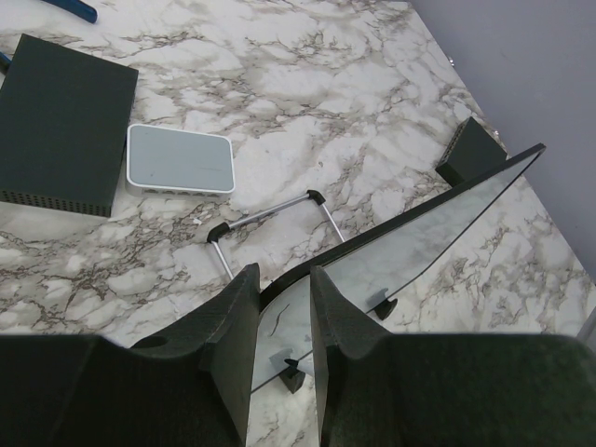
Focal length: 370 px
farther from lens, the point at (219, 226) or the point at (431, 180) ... the point at (431, 180)
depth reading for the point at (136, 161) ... 33.8 centimetres
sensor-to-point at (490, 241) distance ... 58.2 centimetres
